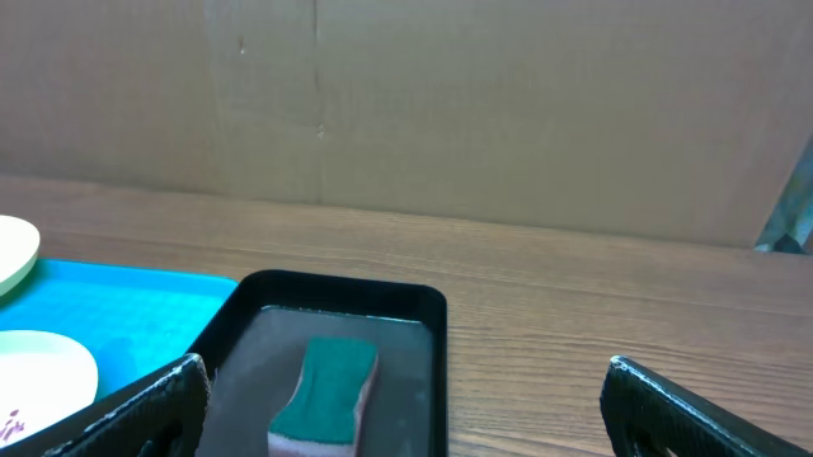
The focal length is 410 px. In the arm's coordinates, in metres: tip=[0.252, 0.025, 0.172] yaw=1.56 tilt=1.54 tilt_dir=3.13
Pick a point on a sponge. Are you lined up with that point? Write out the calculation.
Sponge: at (314, 429)
Where the gripper would land if it went straight down: below the image
Gap right in the image ≈ -0.045 m
Gap up in the image ≈ 0.101 m
Image right, in the arm's axes = (cos(yaw), sin(yaw)) = (cos(1.56), sin(1.56)) = (0.011, 1.000)
Image up, in the arm's axes = (-sin(yaw), cos(yaw)) = (-1.000, 0.011)
Move = gap right × image right + gap up × image up = -0.045 × (0.011, 1.000) + 0.101 × (-1.000, 0.011) = (-0.101, -0.044) m
Target = tip + move = (0.252, 0.025) + (-0.101, -0.044) = (0.151, -0.019) m
Length of the move = √((-0.101)² + (-0.044)²) = 0.110 m
Lined up (within 0.02 m)? 0.110 ≥ 0.02, so no
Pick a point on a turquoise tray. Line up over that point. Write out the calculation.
Turquoise tray: at (134, 311)
Where the gripper would land if it went straight down: below the image
Gap right in the image ≈ -0.242 m
Gap up in the image ≈ 0.235 m
Image right, in the arm's axes = (cos(yaw), sin(yaw)) = (cos(1.56), sin(1.56)) = (0.011, 1.000)
Image up, in the arm's axes = (-sin(yaw), cos(yaw)) = (-1.000, 0.011)
Move = gap right × image right + gap up × image up = -0.242 × (0.011, 1.000) + 0.235 × (-1.000, 0.011) = (-0.238, -0.239) m
Target = tip + move = (0.252, 0.025) + (-0.238, -0.239) = (0.014, -0.214) m
Length of the move = √((-0.238)² + (-0.239)²) = 0.337 m
Lined up before moving (within 0.02 m)? 0.337 ≥ 0.02, so no
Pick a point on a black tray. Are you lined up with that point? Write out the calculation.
Black tray: at (300, 304)
Where the gripper would land if it went straight down: below the image
Gap right in the image ≈ -0.090 m
Gap up in the image ≈ 0.254 m
Image right, in the arm's axes = (cos(yaw), sin(yaw)) = (cos(1.56), sin(1.56)) = (0.011, 1.000)
Image up, in the arm's axes = (-sin(yaw), cos(yaw)) = (-1.000, 0.011)
Move = gap right × image right + gap up × image up = -0.090 × (0.011, 1.000) + 0.254 × (-1.000, 0.011) = (-0.255, -0.087) m
Target = tip + move = (0.252, 0.025) + (-0.255, -0.087) = (-0.003, -0.062) m
Length of the move = √((-0.255)² + (-0.087)²) = 0.269 m
Lined up (within 0.02 m)? 0.269 ≥ 0.02, so no
